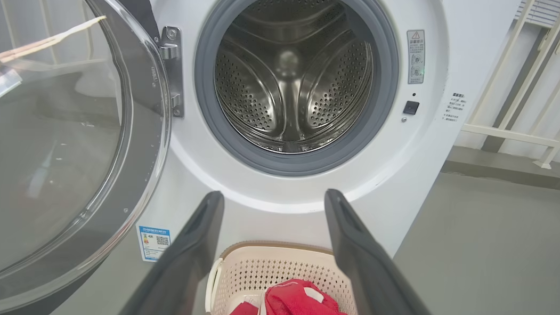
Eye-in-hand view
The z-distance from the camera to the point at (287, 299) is 17.9 in.
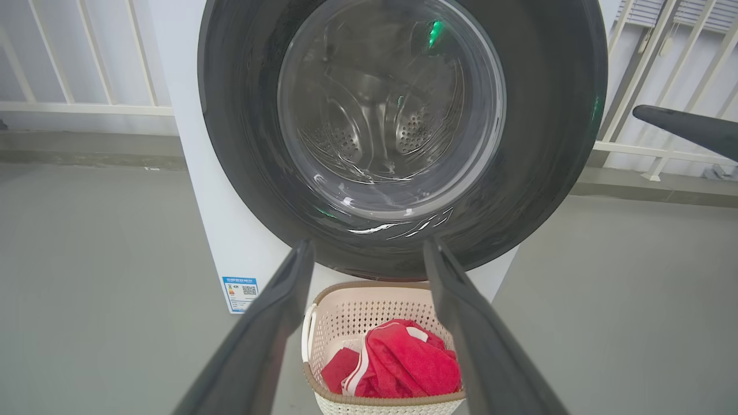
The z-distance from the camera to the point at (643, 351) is 26.3 in.
